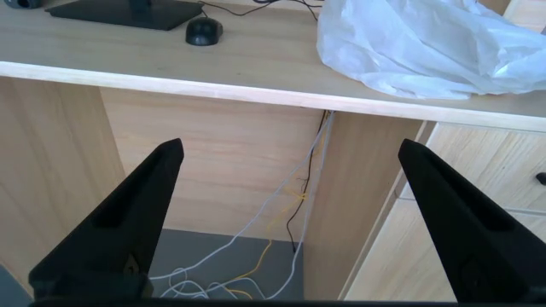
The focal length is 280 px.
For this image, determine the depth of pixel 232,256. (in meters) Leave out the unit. 1.113
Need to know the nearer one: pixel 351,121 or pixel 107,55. pixel 107,55
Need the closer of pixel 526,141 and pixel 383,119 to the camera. pixel 526,141
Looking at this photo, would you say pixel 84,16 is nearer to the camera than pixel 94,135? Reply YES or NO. YES.
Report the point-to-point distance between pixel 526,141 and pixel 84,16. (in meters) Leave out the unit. 0.687
